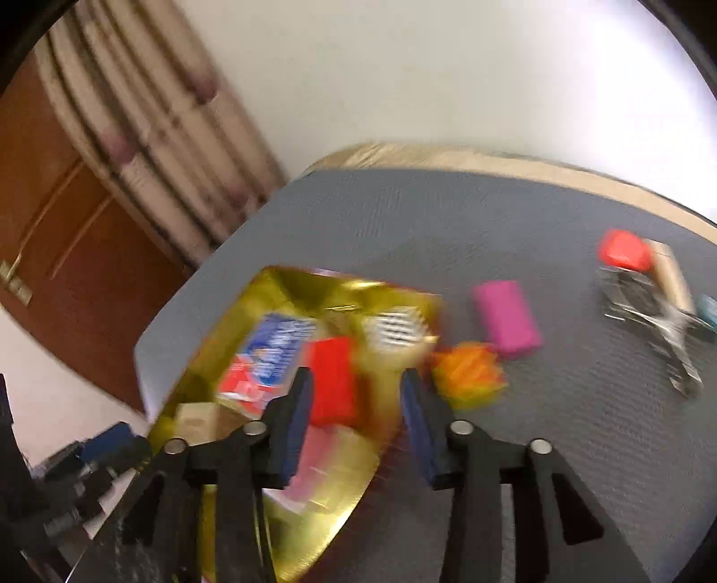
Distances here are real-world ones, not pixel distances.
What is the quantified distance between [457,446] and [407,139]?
18.46 inches

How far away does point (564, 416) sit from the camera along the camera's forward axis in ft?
0.392

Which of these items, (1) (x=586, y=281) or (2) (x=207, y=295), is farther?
(2) (x=207, y=295)

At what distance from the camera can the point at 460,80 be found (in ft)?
0.847

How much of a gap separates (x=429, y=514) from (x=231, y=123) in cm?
83.9

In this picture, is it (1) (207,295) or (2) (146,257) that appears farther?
(2) (146,257)

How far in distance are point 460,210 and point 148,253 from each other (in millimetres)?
776

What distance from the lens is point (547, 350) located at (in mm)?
148

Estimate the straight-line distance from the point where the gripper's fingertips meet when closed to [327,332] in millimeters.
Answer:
82

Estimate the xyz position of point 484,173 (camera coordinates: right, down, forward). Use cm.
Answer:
(15.8, -16.4, 28.9)

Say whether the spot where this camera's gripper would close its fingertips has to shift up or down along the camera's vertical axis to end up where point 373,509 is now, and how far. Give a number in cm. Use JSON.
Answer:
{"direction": "down", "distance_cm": 8.3}

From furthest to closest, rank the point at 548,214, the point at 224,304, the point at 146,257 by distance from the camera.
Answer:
the point at 146,257 > the point at 224,304 > the point at 548,214

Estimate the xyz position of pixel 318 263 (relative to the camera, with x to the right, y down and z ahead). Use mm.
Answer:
(-40, -46, 289)

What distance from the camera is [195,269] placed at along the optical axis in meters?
0.705

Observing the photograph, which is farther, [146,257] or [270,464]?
[146,257]

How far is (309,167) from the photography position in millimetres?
507

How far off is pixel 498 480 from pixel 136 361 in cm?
47.8

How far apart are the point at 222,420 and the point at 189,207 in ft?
2.203

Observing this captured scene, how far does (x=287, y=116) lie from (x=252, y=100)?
13.7 centimetres

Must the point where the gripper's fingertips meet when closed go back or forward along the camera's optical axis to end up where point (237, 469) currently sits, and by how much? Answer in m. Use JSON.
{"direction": "back", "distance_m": 0.071}

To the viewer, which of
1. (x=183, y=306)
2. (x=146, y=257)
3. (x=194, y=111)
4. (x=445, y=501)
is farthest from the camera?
(x=146, y=257)

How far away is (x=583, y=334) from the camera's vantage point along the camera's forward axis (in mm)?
141

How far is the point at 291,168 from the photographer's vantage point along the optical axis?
0.694m

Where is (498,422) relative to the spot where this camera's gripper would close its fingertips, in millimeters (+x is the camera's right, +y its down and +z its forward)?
(82, 31, 7)

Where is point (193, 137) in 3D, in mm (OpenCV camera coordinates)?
(-429, -447, 536)

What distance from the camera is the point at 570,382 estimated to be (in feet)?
0.423

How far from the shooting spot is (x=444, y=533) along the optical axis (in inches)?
4.23
